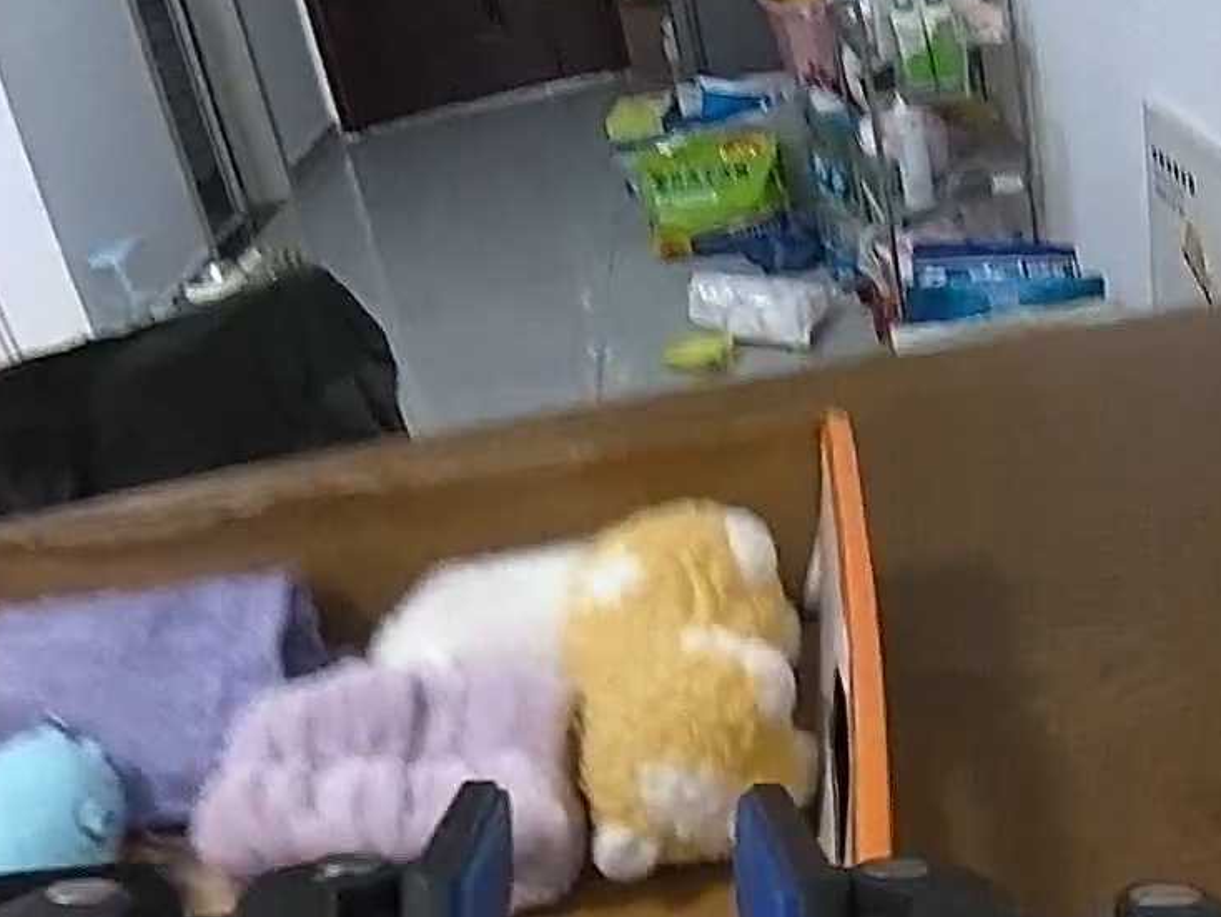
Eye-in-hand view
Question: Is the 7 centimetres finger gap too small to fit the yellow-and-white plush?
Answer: No

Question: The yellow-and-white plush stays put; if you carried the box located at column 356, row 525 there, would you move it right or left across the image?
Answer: right

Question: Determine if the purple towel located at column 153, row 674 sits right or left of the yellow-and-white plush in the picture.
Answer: left

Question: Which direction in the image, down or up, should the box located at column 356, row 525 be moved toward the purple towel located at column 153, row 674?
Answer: down

